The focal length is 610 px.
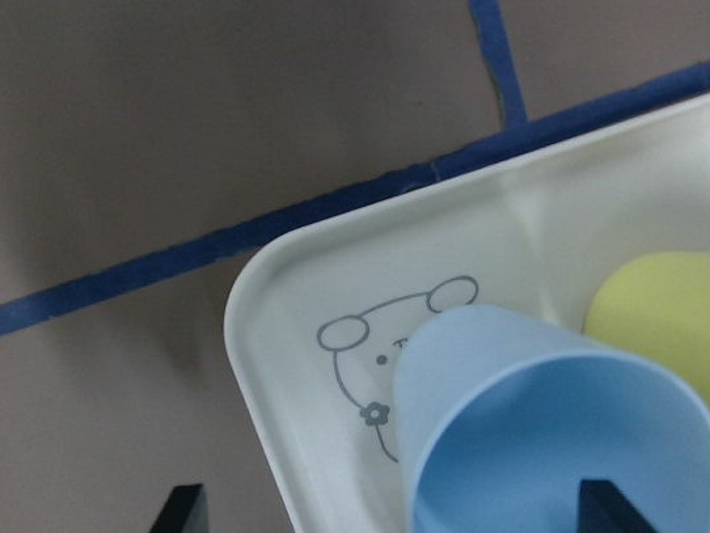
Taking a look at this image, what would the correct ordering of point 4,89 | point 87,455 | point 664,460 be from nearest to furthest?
point 664,460 → point 4,89 → point 87,455

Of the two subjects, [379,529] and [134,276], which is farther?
[379,529]

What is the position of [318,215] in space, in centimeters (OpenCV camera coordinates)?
(-1.2, -1.7, 20.2)

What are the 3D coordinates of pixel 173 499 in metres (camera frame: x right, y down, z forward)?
(-0.039, 0.050, 0.128)

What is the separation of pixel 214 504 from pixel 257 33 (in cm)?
16.0

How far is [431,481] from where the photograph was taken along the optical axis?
19.5 centimetres

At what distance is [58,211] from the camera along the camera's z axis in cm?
18.9

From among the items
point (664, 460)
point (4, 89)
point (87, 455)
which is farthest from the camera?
point (87, 455)

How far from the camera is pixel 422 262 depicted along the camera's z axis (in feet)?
0.678

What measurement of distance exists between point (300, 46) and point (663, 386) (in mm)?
142

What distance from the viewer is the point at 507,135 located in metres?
0.207

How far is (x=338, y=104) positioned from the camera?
0.644ft

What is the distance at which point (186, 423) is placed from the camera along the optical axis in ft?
0.677

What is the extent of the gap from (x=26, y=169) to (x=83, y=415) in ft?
0.272

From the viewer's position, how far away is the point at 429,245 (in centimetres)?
20.6

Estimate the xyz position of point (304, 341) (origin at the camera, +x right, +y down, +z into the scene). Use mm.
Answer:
(-17, 25, 205)

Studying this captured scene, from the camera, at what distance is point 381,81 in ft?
0.647

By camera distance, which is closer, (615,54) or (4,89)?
(4,89)

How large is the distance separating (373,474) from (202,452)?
6.2 centimetres

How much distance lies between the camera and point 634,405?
0.163 meters

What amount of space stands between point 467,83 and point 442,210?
0.042 metres

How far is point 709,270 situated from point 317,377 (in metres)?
0.126
